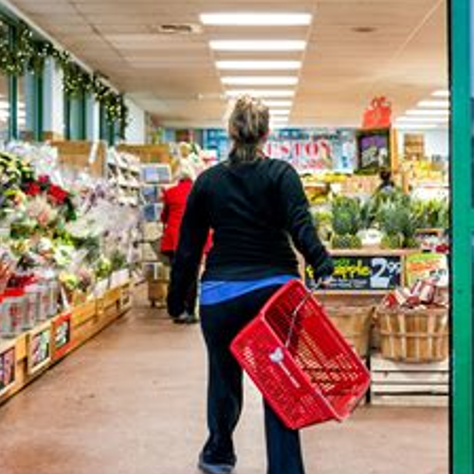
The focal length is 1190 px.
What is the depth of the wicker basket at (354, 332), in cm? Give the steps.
Edges: (362, 306), (362, 358)
Physical size ≈ 27.8 cm
Apparent size = 358 - 306 = 52 px
Distance = focal length × physical size / apparent size = 1190 × 27.8 / 52 = 636.2 cm
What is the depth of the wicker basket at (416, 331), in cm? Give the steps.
Edges: (377, 332), (448, 332)
Physical size ≈ 37.2 cm
Apparent size = 448 - 377 = 71 px
Distance = focal length × physical size / apparent size = 1190 × 37.2 / 71 = 623.5 cm
